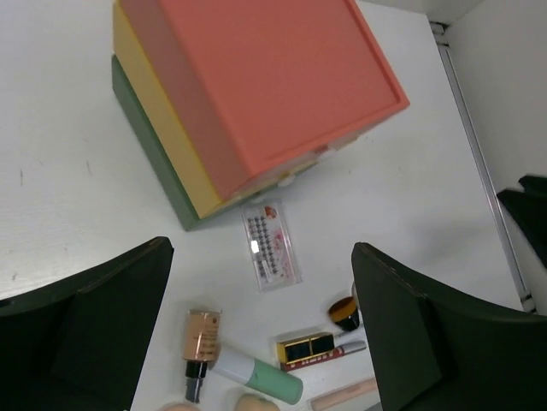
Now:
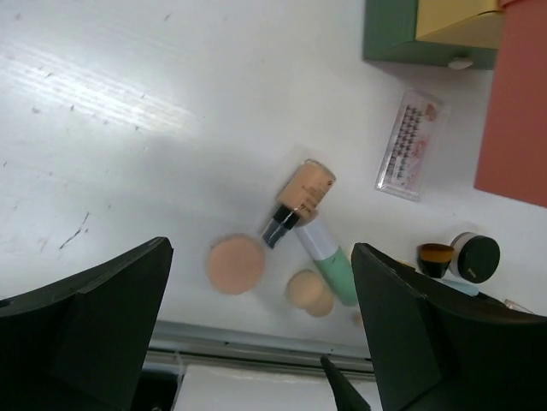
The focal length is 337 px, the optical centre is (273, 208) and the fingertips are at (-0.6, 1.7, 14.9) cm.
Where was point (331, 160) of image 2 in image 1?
[211, 295]
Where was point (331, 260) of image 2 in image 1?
[254, 377]
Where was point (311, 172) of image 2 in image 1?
[195, 322]
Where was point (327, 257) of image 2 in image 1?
[250, 376]
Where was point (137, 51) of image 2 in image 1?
out of view
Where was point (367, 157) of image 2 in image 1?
[240, 275]
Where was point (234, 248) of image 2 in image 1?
out of view
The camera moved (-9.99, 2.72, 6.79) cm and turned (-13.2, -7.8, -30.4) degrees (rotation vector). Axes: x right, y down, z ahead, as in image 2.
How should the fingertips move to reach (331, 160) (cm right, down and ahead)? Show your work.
Match in image 1: (211, 295)
Lens distortion: small
Corrected for the turn = (211, 295) rotated by (13.2, 7.8, 30.4) degrees = (242, 188)
Shift in x = 242 - 331 = -89 px
Pixels from centre = 242 - 273 = -31 px
Depth = (focal length × move right - pixels from centre × move ahead) / shift = (337 × (-9.99) - (-31) × 6.79) / (-89) = (-3366.63 - (-210.49)) / (-89) = -3156.14 / (-89) = 35.5 cm
Right of the camera = (x - centre x) × depth / focal length = (331 - 273) × 35.5 / 337 = 6.1 cm
Down from the camera = (y - centre y) × depth / focal length = (160 - 208) × 35.5 / 337 = -5.1 cm
From the fingertips = (right, down, depth) - fingertips = (6.1, -5.1, 35.5) - (-0.6, 1.7, 14.9) = (6.7, -6.8, 20.6) cm
Between the fingers? no
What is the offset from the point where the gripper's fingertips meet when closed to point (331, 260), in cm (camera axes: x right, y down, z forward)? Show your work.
Match in image 1: (254, 377)
Lens distortion: small
Corrected for the turn = (254, 377) rotated by (13.2, 7.8, 30.4) degrees = (241, 272)
Shift in x = 241 - 331 = -90 px
Pixels from centre = 241 - 273 = -32 px
Depth = (focal length × move right - pixels from centre × move ahead) / shift = (337 × (-9.99) - (-32) × 6.79) / (-90) = (-3366.63 - (-217.28)) / (-90) = -3149.35 / (-90) = 35.0 cm
Right of the camera = (x - centre x) × depth / focal length = (331 - 273) × 35.0 / 337 = 6.0 cm
Down from the camera = (y - centre y) × depth / focal length = (260 - 208) × 35.0 / 337 = 5.4 cm
From the fingertips = (right, down, depth) - fingertips = (6.0, 5.4, 35.0) - (-0.6, 1.7, 14.9) = (6.6, 3.7, 20.1) cm
Between the fingers? no
